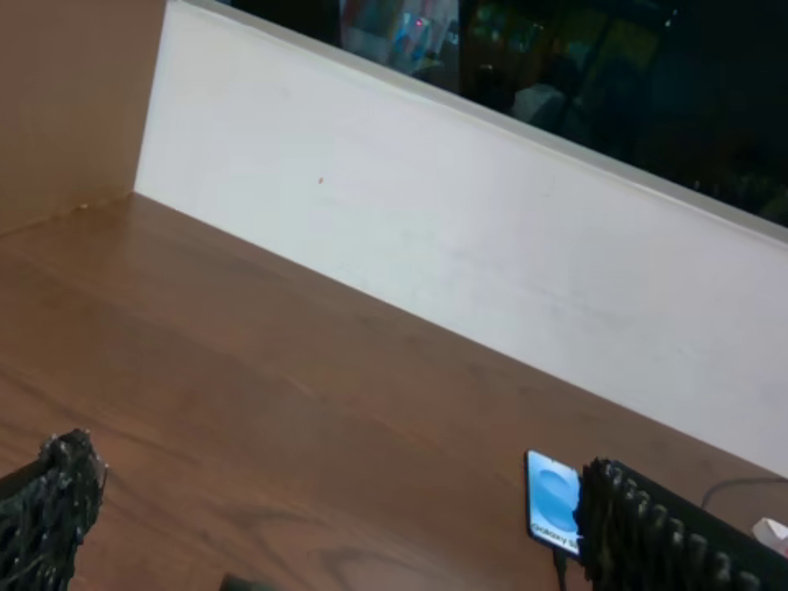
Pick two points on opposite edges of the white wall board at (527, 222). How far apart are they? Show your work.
Actual size ≈ 36.9 cm
Edges: (477, 340), (564, 139)
Size in pixels = √((564 - 477)² + (340 - 139)²) = 219 px
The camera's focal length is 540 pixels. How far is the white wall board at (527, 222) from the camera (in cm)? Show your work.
Distance from the camera = focal length · actual size / size in pixels = 540 · 36.9 / 219 = 91.0 cm
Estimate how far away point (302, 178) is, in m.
0.95
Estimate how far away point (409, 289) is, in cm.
97.5
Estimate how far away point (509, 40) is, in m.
0.82
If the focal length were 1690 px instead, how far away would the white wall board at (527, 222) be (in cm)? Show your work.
Distance from the camera = focal length · actual size / size in pixels = 1690 · 36.9 / 219 = 284.8 cm
